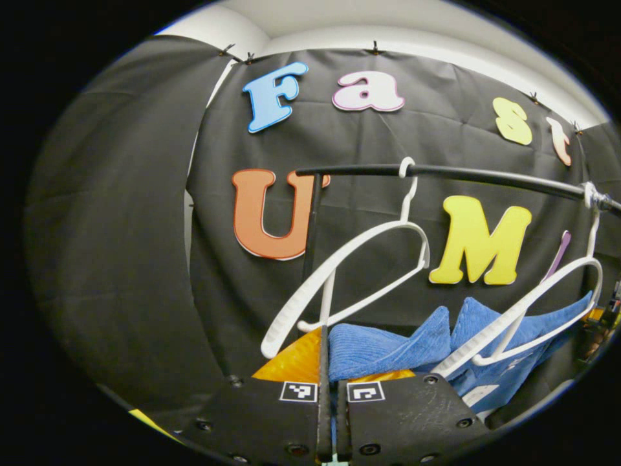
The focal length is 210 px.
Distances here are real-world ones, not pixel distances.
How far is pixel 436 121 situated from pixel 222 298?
957 mm

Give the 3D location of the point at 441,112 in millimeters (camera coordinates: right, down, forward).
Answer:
(391, -435, 443)

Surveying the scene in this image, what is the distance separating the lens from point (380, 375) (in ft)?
0.243

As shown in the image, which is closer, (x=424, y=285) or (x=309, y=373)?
(x=309, y=373)

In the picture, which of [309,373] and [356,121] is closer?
[309,373]

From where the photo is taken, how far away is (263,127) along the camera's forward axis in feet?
1.884

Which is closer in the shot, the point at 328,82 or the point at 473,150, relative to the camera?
the point at 473,150

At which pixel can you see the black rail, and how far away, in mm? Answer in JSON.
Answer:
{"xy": [490, 175], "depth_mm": 144}

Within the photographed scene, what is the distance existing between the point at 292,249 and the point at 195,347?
0.581 metres

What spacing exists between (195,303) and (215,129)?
0.720m

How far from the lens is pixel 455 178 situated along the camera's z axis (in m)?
0.179

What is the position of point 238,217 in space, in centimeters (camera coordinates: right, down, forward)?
(-21.8, -5.2, 59.5)

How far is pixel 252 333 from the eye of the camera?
2.110ft

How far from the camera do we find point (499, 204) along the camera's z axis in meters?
0.411

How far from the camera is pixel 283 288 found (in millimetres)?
586

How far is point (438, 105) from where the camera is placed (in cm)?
44.2

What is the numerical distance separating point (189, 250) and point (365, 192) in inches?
24.26

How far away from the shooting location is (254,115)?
57.7 cm

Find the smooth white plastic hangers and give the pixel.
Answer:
[348, 272]

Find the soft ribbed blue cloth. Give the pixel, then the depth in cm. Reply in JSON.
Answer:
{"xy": [374, 349], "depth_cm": 9.0}
